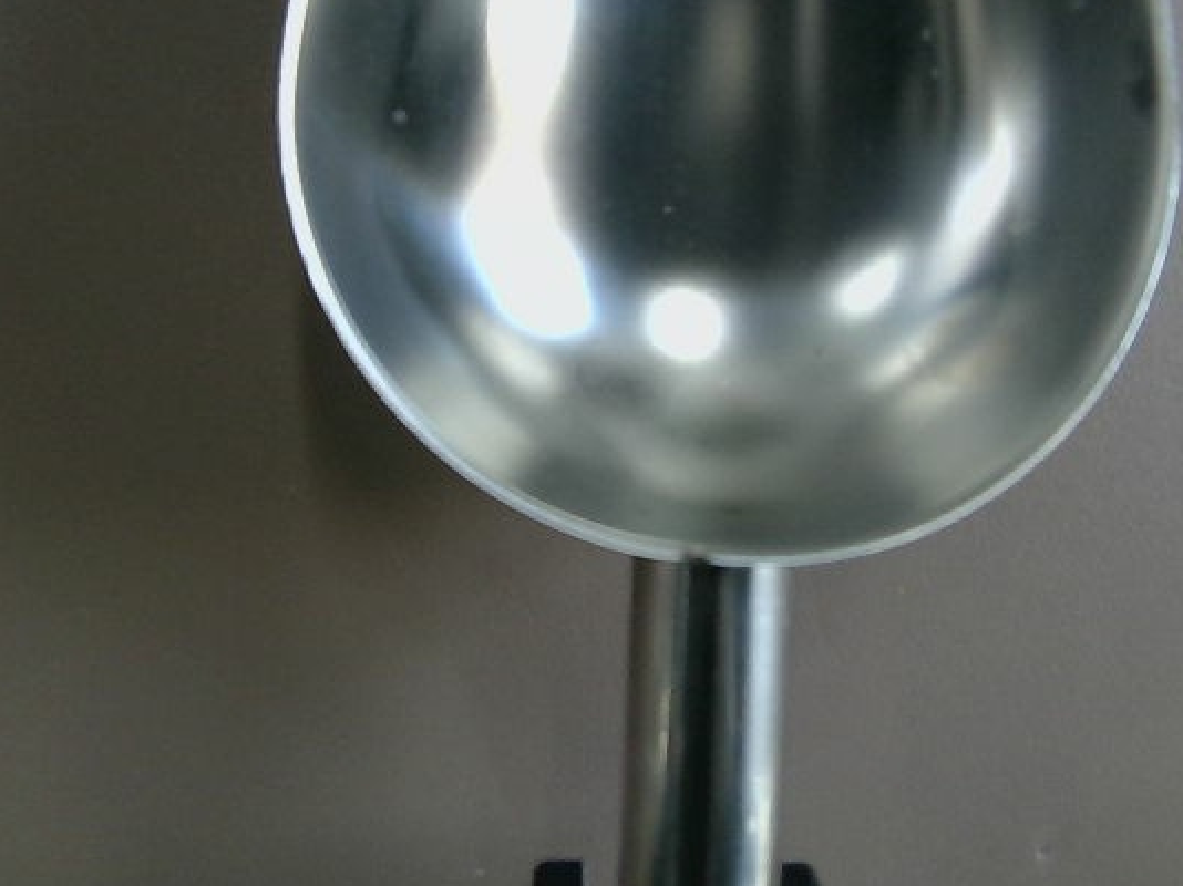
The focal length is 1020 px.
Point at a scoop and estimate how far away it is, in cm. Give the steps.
Location: (727, 165)
Opposite edges: (357, 363), (1117, 363)
Apparent size = 1117 - 357 = 760 px
Real size ~ 10.2 cm
Distance = focal length * real size / apparent size = 1020 * 10.2 / 760 = 13.7 cm
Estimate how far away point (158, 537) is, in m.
0.154
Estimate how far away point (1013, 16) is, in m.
0.140
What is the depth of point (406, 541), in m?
0.157
